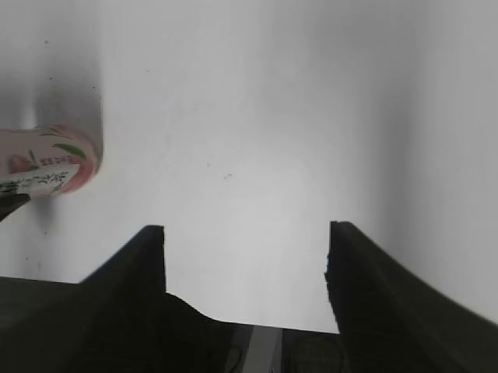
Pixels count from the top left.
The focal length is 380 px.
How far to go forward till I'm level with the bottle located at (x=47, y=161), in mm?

Roughly 172 mm ahead of the tips.

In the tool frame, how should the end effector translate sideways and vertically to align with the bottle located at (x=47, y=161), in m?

Shift 0.147 m to the left and 0.039 m down.

